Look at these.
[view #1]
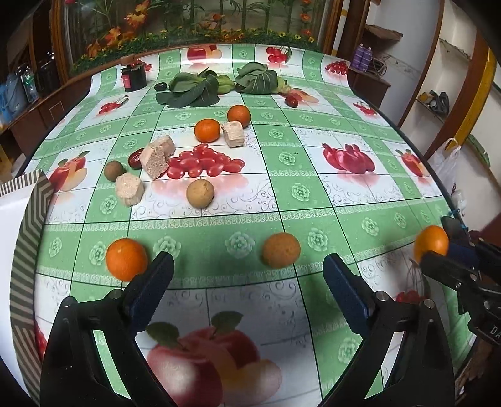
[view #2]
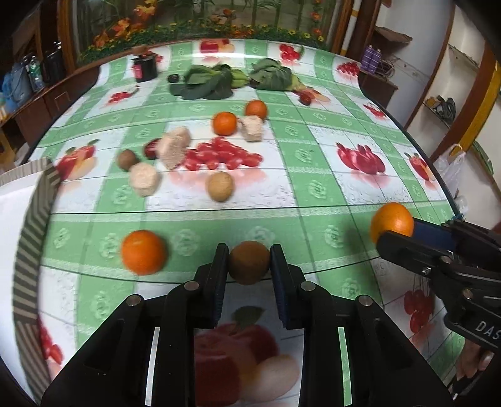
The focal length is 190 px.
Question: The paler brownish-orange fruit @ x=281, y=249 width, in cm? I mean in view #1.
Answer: Approximately 2.8 centimetres.

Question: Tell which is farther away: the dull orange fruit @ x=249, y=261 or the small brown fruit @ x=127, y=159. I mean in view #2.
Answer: The small brown fruit.

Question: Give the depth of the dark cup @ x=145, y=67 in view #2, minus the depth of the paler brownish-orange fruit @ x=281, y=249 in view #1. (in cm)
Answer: 17.0 centimetres.

